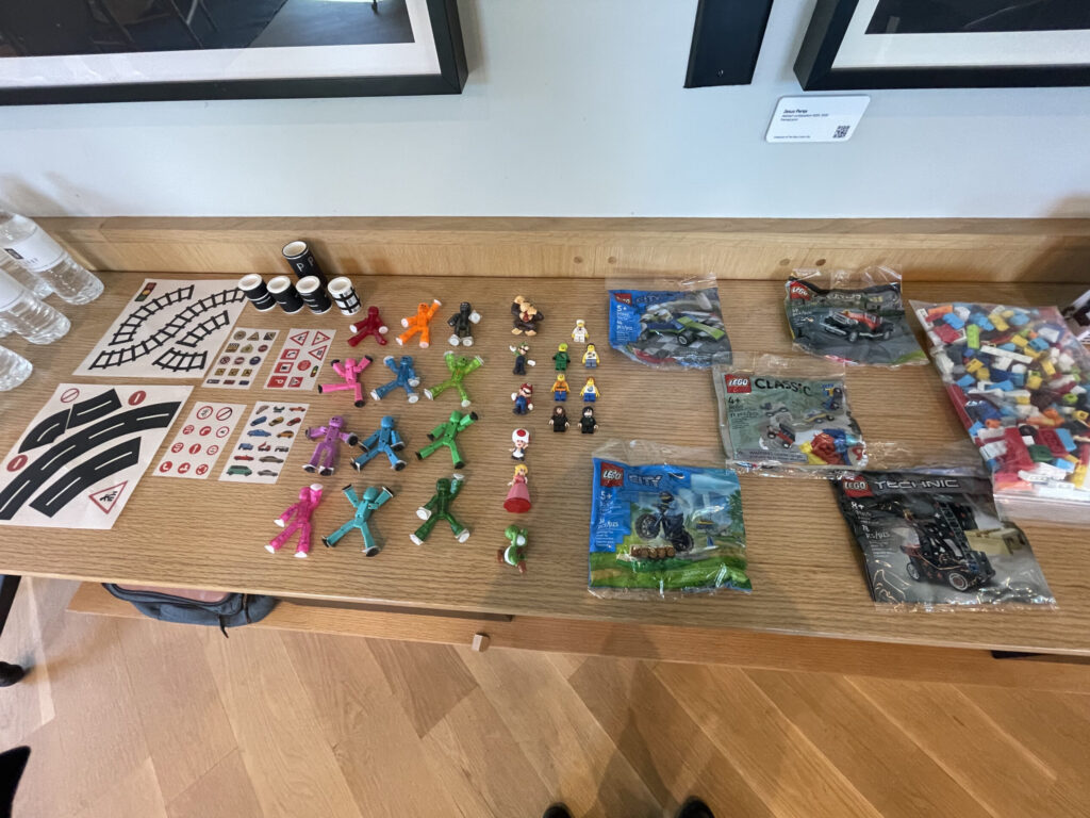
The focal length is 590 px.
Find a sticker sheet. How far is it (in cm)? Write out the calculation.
Location: (167, 330)
Edge pixels: (76, 374), (243, 296)
Size in the image = sqrt((243 - 76)^2 + (374 - 296)^2) = 184 px
Real size ≈ 22.9 cm
Depth = focal length * real size / size in the image = 590 * 22.9 / 184 = 73.4 cm
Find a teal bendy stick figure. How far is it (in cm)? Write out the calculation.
Location: (361, 516)
Edge pixels: (331, 546), (375, 488)
Size in the image = sqrt((375 - 331)^2 + (546 - 488)^2) = 73 px
Real size ≈ 7.1 cm
Depth = focal length * real size / size in the image = 590 * 7.1 / 73 = 57.4 cm
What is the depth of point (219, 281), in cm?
77.7
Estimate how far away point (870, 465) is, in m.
0.579
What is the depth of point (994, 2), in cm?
48.2
